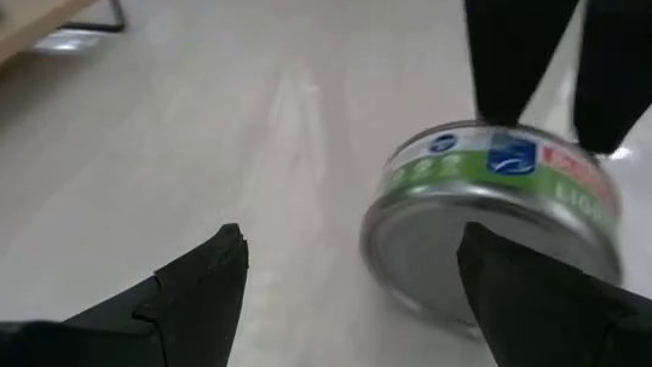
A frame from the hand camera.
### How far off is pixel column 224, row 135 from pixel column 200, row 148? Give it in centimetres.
1.9 cm

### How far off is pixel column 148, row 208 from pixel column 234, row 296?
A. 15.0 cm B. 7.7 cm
A

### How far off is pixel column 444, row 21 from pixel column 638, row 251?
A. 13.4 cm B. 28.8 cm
B

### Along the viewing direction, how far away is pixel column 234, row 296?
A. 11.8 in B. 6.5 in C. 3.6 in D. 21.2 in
C

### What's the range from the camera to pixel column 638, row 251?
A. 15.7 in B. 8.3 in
B

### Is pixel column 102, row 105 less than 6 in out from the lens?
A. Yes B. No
B

